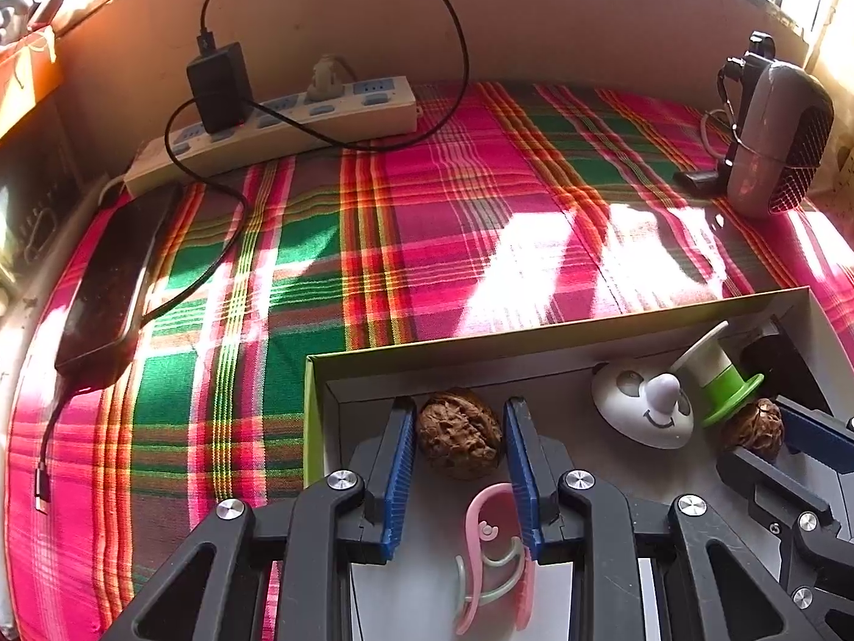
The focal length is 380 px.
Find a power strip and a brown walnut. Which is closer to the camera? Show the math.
Power strip: pixel (275, 123), depth ≈ 23.1 cm
Brown walnut: pixel (458, 437), depth ≈ 10.6 cm
Compare the depths: 10.6 < 23.1
Closer: brown walnut
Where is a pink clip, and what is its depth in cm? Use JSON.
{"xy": [473, 569], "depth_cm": 8.8}
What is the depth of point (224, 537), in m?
0.055
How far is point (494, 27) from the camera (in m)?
0.300
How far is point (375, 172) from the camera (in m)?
0.226
